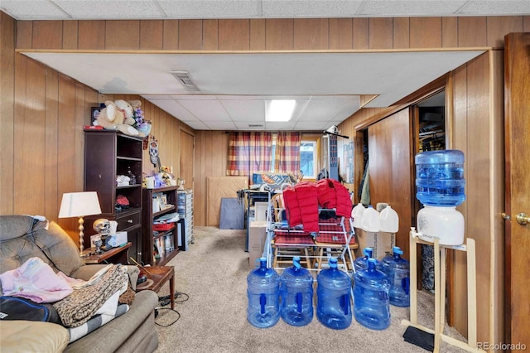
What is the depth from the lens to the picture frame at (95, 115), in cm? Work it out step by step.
Opposite edges: (99, 106), (91, 124)
Actual size across the view ≈ 21.2 cm
Size in the image = sqrt((99 - 91)^2 + (124 - 106)^2) = 20 px
Focal length ≈ 210 px
Distance = focal length * actual size / size in the image = 210 * 21.2 / 20 = 222.6 cm
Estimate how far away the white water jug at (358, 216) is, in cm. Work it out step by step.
Opposite edges: (359, 203), (355, 227)
Actual size across the view ≈ 29.0 cm
Size in the image = sqrt((359 - 355)^2 + (227 - 203)^2) = 24 px
Distance = focal length * actual size / size in the image = 210 * 29.0 / 24 = 253.8 cm
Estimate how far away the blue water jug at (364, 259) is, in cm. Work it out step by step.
Opposite edges: (353, 262), (380, 262)
Actual size across the view ≈ 30.1 cm
Size in the image = 380 - 353 = 27 px
Distance = focal length * actual size / size in the image = 210 * 30.1 / 27 = 234.1 cm
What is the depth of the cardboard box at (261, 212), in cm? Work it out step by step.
Opposite edges: (261, 201), (261, 220)
Actual size across the view ≈ 32.2 cm
Size in the image = 220 - 201 = 19 px
Distance = focal length * actual size / size in the image = 210 * 32.2 / 19 = 355.9 cm
